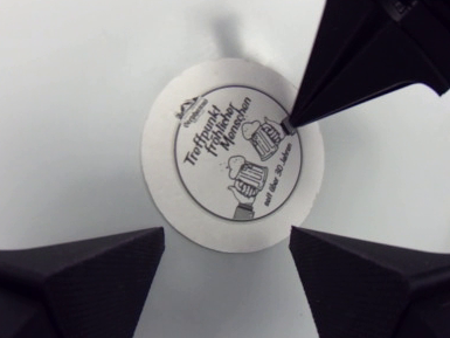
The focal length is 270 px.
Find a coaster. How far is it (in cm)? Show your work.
Position in the image: (233, 172)
Endpoints: (182, 74), (281, 240)
Span in the image = sqrt((281 - 182)^2 + (240 - 74)^2) = 193 px
Real span ≈ 10.1 cm
Distance = focal length * real span / span in the image = 270 * 10.1 / 193 = 14.1 cm
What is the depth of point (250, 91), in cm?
14.0
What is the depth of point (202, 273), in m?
0.122
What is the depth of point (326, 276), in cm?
8.3
